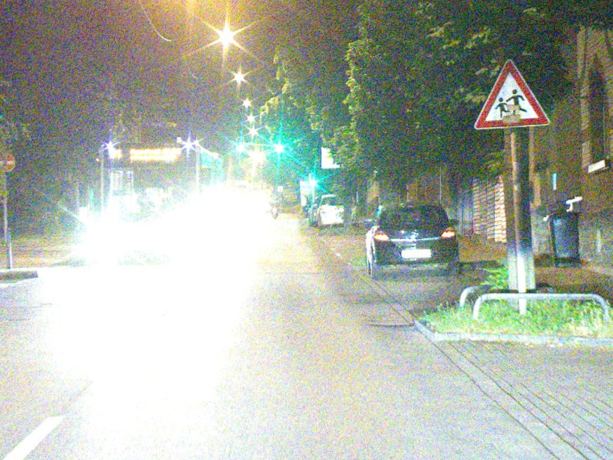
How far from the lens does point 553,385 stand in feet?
53.2

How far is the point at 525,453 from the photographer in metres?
12.0

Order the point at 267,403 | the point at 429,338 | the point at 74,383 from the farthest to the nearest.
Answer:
1. the point at 429,338
2. the point at 74,383
3. the point at 267,403

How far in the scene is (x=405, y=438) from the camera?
41.9 feet

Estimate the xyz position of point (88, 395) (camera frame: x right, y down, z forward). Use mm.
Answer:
(-1740, 1309, 15760)

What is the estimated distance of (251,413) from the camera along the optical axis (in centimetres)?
1436

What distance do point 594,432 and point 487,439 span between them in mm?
830

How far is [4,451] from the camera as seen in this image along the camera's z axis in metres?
12.5

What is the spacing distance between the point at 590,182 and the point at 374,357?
868 inches

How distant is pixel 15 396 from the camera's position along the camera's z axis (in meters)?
16.0

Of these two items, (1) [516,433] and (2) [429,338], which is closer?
(1) [516,433]

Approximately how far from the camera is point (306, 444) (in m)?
12.6

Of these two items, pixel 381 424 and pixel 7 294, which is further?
pixel 7 294

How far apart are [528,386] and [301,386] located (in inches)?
73.7

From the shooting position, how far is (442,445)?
40.6ft

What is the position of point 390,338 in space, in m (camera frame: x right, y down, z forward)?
(0.92, 1.18, 21.69)

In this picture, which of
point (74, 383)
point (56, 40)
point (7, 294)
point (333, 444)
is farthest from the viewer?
point (56, 40)

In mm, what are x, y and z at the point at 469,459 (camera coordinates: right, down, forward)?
(966, 1355, 11745)

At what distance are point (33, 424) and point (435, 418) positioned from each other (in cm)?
284

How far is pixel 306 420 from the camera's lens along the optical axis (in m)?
13.9

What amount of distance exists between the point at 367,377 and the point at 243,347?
137 inches

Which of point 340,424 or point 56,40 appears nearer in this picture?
point 340,424

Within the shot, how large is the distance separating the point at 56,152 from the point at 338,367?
49836mm
